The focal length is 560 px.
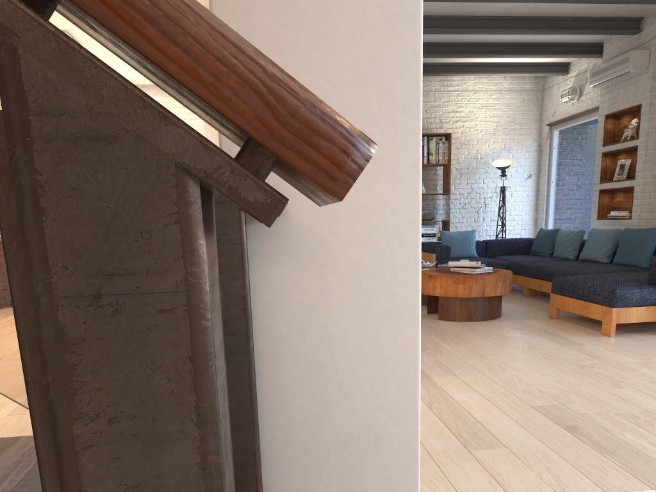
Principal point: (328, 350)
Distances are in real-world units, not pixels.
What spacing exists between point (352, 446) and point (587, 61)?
8038 millimetres

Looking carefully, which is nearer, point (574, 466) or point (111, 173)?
point (111, 173)

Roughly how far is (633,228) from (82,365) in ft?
23.9

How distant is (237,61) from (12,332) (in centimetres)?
20

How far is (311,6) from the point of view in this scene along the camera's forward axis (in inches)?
45.6

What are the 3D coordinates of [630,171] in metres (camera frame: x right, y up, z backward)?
(3.63, 2.15, -6.70)

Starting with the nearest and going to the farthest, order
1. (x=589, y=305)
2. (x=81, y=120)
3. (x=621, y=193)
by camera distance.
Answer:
(x=81, y=120), (x=589, y=305), (x=621, y=193)

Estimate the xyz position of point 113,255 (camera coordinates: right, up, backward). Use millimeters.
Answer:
(-108, 47, -280)

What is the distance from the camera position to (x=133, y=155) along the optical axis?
27cm

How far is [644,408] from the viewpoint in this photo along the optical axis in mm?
2889

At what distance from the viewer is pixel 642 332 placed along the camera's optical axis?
4.66 m

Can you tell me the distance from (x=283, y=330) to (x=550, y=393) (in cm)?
234

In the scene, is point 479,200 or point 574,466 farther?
point 479,200

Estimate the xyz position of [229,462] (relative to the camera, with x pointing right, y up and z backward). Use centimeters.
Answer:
(-7, -7, -37)

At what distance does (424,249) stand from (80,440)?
298 inches

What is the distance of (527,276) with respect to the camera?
683cm

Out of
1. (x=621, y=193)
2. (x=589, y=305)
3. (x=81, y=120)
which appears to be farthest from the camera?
(x=621, y=193)

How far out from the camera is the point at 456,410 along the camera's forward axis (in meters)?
2.95

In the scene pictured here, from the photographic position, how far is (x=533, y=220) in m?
9.03

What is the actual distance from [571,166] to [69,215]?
9.05 meters

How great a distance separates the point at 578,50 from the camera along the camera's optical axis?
6989mm

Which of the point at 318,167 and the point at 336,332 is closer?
the point at 318,167

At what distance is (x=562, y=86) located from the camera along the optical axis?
806cm
